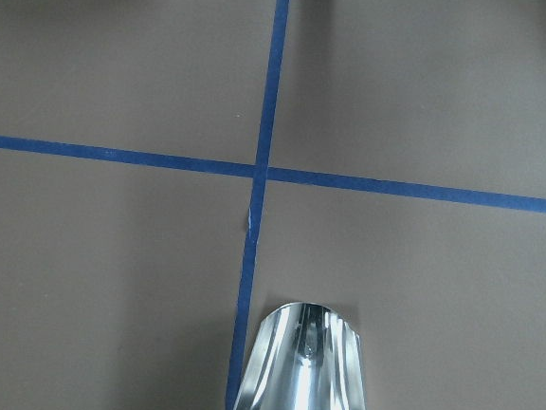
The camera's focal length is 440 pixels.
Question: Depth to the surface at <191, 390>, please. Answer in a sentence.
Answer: Relative to the camera, the surface at <191, 390> sits at a depth of 336mm.

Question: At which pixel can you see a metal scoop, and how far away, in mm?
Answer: <308, 374>, 312mm

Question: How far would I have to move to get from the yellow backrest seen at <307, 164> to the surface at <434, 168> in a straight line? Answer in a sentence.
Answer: I can't spot any yellow backrest.

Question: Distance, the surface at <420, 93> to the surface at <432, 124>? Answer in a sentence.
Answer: The distance of the surface at <420, 93> from the surface at <432, 124> is about 25mm.

